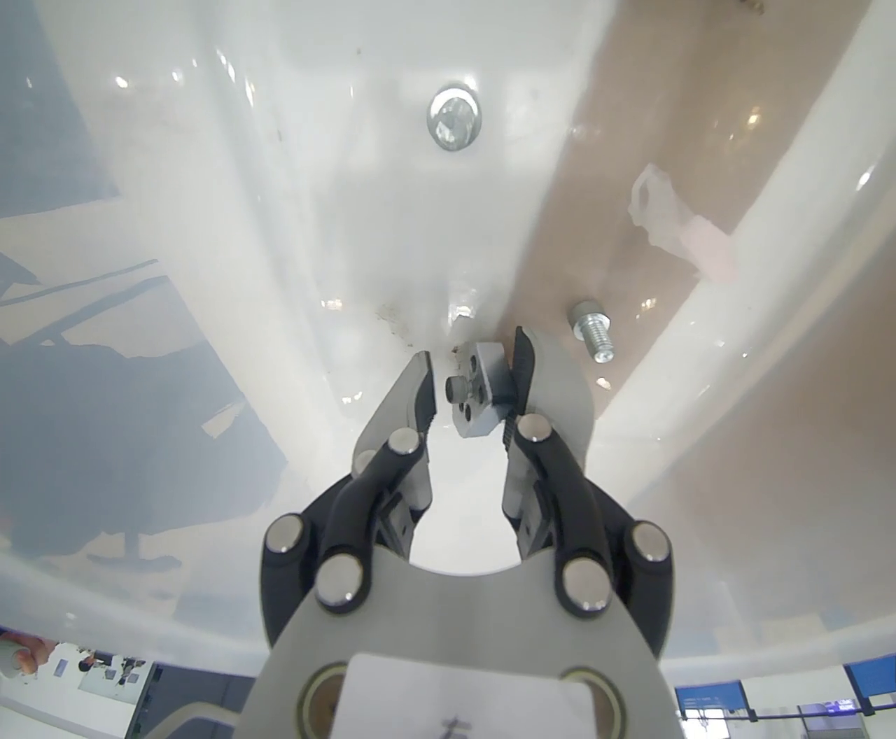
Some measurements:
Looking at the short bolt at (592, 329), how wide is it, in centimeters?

~1.2 centimeters

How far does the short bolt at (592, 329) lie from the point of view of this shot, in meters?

~0.115 meters

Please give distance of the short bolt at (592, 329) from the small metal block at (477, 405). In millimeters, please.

~47 millimeters

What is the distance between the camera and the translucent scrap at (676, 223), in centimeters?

~10.0 centimeters

